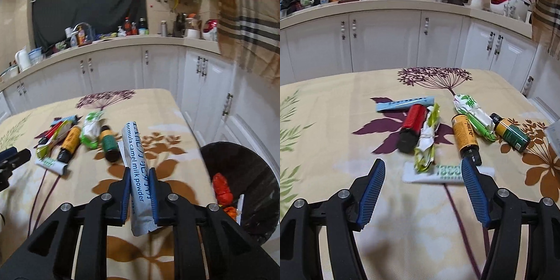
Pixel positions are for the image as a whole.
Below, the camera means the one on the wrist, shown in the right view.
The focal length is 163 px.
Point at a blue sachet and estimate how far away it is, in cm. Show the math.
Pixel: (405, 103)
Endpoints: (375, 108), (434, 100)
Apparent span = sqrt((434 - 375)^2 + (108 - 100)^2) = 60 px
Physical span ≈ 8.8 cm
Distance from the camera = focal length * physical span / apparent span = 163 * 8.8 / 60 = 23.9 cm
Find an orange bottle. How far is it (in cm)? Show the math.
Pixel: (466, 137)
Endpoints: (455, 143), (476, 138)
Apparent span = sqrt((476 - 455)^2 + (143 - 138)^2) = 22 px
Physical span ≈ 2.5 cm
Distance from the camera = focal length * physical span / apparent span = 163 * 2.5 / 22 = 18.5 cm
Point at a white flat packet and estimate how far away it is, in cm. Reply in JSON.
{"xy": [447, 174], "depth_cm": 15.6}
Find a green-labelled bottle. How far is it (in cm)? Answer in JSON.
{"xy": [512, 133], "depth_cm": 19.4}
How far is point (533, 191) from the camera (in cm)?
14.8
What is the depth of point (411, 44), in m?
0.96
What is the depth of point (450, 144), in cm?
19.6
